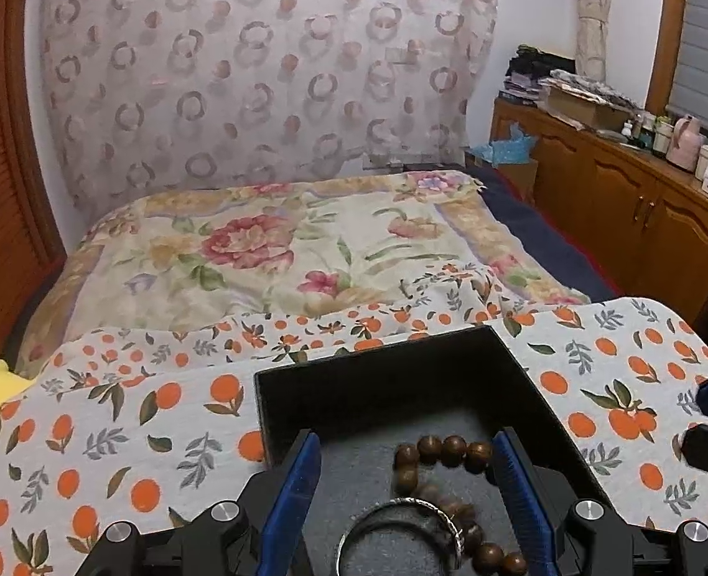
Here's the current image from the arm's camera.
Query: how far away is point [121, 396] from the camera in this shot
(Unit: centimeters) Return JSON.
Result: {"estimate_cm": 23.3}
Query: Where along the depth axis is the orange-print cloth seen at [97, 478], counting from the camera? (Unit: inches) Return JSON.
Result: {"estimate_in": 7.1}
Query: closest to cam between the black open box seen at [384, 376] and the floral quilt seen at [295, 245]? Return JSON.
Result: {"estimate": "black open box"}
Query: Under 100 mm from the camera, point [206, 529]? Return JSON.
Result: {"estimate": true}
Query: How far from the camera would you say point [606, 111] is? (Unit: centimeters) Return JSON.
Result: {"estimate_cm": 128.2}
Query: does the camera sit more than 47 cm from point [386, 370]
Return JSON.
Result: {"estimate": false}
